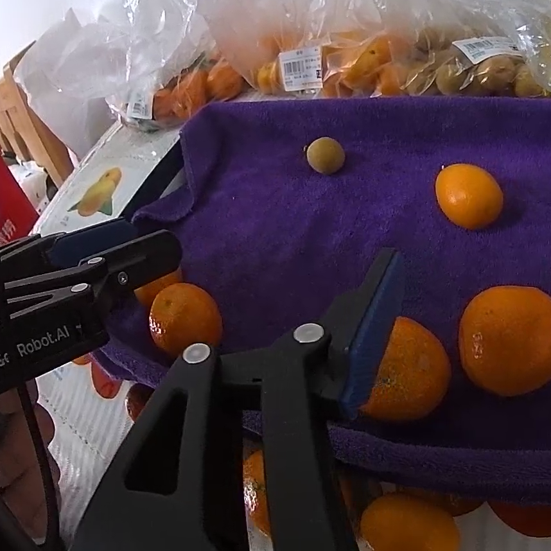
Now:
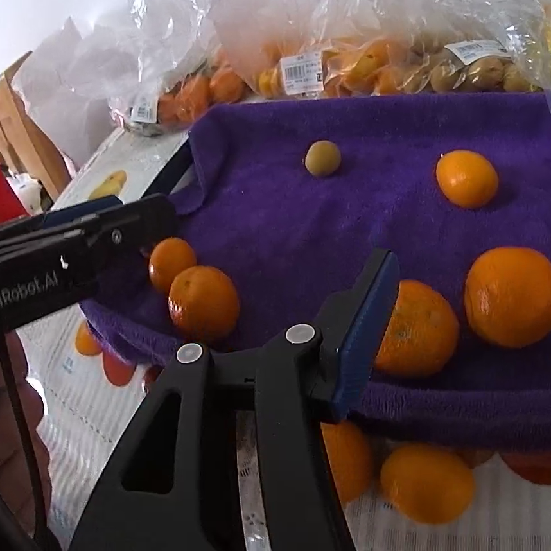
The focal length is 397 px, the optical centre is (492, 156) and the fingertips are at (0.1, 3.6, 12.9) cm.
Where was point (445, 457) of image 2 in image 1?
[427, 510]
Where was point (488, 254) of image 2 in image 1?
[486, 293]
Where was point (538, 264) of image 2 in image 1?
[541, 304]
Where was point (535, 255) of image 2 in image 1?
[539, 294]
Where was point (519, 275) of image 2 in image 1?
[519, 316]
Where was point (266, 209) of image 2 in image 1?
[256, 217]
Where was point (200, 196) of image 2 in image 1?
[190, 201]
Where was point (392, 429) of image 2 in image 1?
[374, 476]
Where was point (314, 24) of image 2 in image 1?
[312, 17]
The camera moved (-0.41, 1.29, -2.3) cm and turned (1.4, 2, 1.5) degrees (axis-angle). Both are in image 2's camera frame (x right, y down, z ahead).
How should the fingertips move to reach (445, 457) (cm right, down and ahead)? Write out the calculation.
In image 1: (427, 510)
Lens distortion: too large to triangulate
Depth by eye ≈ 10.8 cm
Right of the camera ≈ -1.6 cm
Down from the camera ≈ 10.5 cm
From the fingertips = (right, down, depth) - fingertips = (-1.6, 10.5, 10.8) - (0.1, 3.6, 12.9) = (-1.7, 6.9, -2.1) cm
If I closed now, would that point be between the fingertips? no
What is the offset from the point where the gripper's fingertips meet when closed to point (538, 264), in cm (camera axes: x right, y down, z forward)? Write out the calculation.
In image 1: (541, 304)
Lens distortion: too large to triangulate
Depth by eye ≈ 15.3 cm
Right of the camera = (x - centre x) × depth / focal length = (538 - 492) × 15.3 / 397 = 1.8 cm
Down from the camera = (y - centre y) × depth / focal length = (264 - 156) × 15.3 / 397 = 4.2 cm
From the fingertips = (right, down, depth) - fingertips = (1.8, 4.2, 15.3) - (0.1, 3.6, 12.9) = (1.7, 0.6, 2.4) cm
If I closed now, would that point be between the fingertips? no
